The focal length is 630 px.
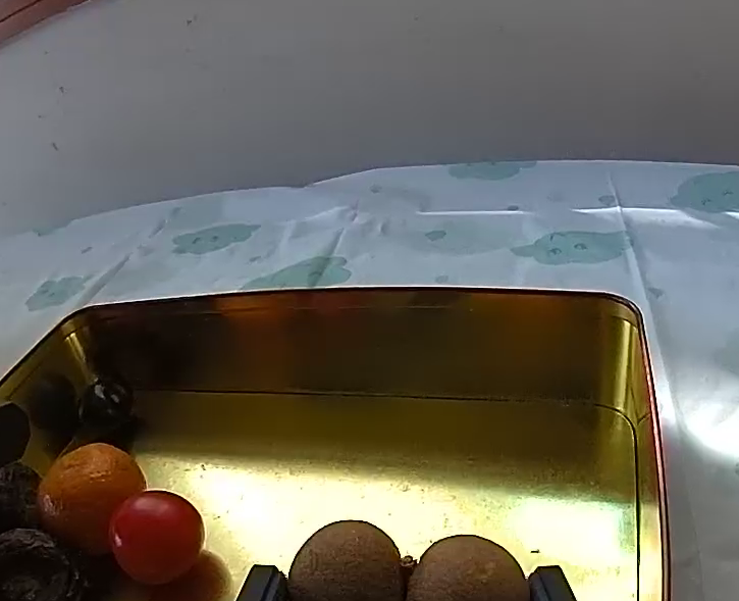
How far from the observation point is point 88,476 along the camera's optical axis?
19.0cm

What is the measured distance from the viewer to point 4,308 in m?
0.429

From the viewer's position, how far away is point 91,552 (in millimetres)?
185

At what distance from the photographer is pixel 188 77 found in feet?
1.993

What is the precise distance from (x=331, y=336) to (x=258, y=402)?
0.161 feet

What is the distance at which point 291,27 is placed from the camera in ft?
1.828

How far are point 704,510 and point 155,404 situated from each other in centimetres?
22.7

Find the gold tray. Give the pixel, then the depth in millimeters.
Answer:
(366, 351), 231 millimeters

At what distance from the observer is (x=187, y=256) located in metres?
0.415

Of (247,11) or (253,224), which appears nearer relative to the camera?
(253,224)

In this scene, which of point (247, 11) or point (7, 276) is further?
point (247, 11)

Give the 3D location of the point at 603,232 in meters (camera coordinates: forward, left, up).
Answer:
(0.337, -0.131, 0.042)

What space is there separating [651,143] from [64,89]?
0.626 meters

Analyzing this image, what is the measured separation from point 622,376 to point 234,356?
5.83 inches

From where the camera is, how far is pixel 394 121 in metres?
0.579

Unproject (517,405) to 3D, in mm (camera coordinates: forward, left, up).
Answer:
(220, -53, -37)

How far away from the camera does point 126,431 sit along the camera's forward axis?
0.258 metres

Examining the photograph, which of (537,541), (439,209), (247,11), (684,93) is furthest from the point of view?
(247,11)
